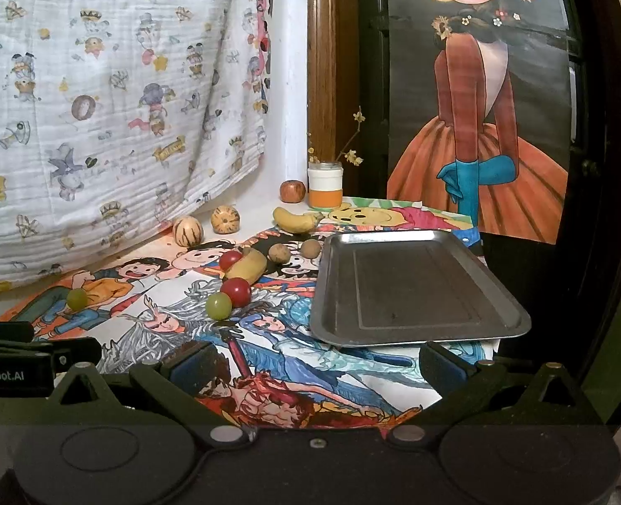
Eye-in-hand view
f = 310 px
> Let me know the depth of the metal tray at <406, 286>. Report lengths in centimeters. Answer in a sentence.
From the lens, the metal tray at <406, 286> is about 34.1 cm away.
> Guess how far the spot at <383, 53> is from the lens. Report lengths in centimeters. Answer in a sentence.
The depth of the spot at <383, 53> is 81.9 cm.
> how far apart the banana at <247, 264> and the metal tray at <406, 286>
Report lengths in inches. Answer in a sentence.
In the real scene, the banana at <247, 264> and the metal tray at <406, 286> are separated by 7.1 in, point to point.
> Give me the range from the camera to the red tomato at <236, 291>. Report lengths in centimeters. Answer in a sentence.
In camera coordinates, the red tomato at <236, 291> has a depth of 29.6 cm.
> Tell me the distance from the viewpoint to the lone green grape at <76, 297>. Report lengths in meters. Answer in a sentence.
The distance between the lens and the lone green grape at <76, 297> is 0.279 m.
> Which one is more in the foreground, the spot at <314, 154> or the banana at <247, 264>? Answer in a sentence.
From the camera's viewpoint, the closer of the spot at <314, 154> and the banana at <247, 264> is the banana at <247, 264>.
